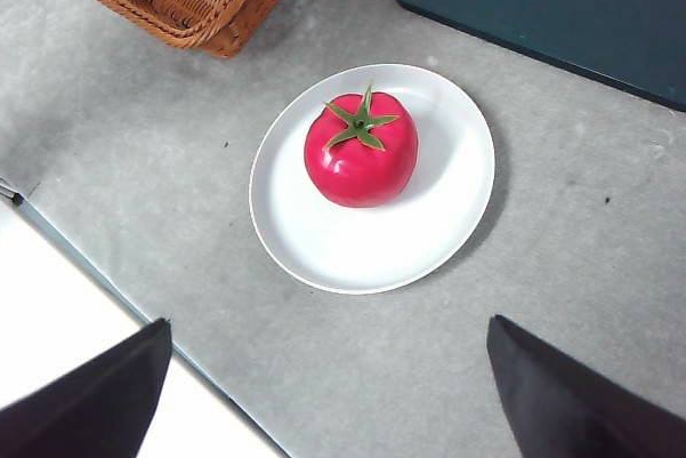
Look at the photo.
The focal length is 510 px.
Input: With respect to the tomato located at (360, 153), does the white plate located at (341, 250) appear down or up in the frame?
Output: Down
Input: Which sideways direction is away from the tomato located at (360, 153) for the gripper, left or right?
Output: Left
